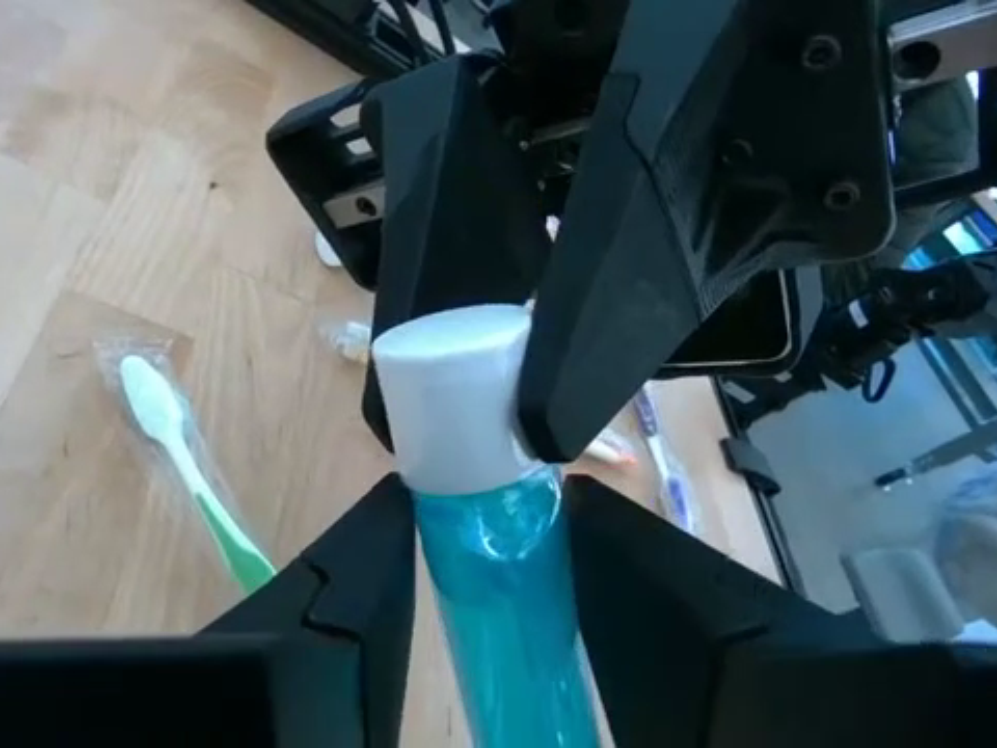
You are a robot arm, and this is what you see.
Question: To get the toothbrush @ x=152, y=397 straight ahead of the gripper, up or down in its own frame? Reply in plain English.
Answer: To aim directly at the toothbrush @ x=152, y=397, the end effector must shift, in its own frame, down.

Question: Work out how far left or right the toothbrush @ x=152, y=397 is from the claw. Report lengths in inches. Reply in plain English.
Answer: Measured sideways from the fingers, the position of the toothbrush @ x=152, y=397 is 3.9 inches left.

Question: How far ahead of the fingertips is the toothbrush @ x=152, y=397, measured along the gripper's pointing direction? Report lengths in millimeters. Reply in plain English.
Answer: The toothbrush @ x=152, y=397 lies ahead of the gripper tips, along the gripper axis, by 107 millimeters.

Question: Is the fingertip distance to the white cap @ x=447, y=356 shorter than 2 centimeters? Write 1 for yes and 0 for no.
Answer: 0

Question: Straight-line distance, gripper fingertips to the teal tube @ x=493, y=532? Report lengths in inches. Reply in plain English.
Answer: The gap between the jaw tips and the teal tube @ x=493, y=532 is about 0.8 inches.

